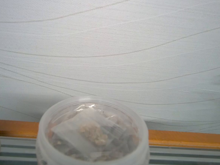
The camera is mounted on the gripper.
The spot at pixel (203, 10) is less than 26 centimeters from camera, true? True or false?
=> False.
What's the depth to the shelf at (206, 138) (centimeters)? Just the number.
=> 18.8
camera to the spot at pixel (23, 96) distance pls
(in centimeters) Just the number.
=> 33.4
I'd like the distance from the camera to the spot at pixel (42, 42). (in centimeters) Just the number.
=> 29.2
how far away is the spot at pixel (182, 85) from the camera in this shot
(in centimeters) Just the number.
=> 42.3
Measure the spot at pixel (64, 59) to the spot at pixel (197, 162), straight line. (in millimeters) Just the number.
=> 306
